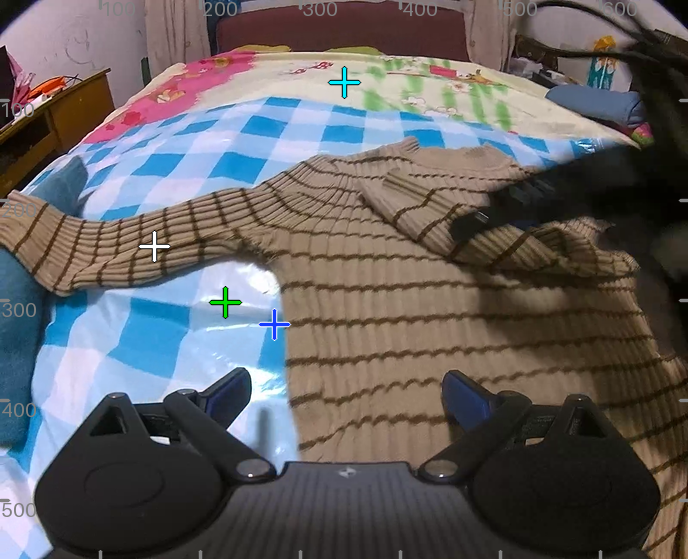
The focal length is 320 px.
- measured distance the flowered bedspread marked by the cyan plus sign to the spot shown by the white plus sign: 53.0 centimetres.
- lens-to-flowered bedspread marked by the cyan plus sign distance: 54.0 centimetres.
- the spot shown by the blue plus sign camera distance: 20.8 centimetres.
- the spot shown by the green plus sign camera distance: 21.1 centimetres.
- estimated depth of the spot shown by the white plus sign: 21.7 centimetres.
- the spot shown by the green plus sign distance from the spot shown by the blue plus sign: 3.9 centimetres.
